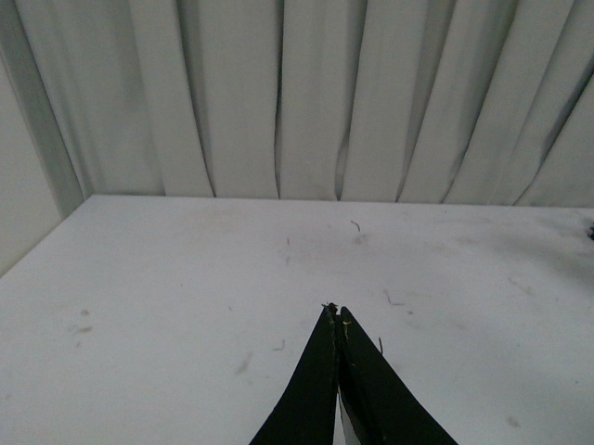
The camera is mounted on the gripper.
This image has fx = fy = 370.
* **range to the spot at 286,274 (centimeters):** 54
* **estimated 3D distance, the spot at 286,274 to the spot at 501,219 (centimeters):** 42
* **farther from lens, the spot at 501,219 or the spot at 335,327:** spot at 501,219
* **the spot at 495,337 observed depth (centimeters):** 44
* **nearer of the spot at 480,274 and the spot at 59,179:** spot at 480,274
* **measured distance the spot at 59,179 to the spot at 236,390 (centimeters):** 50
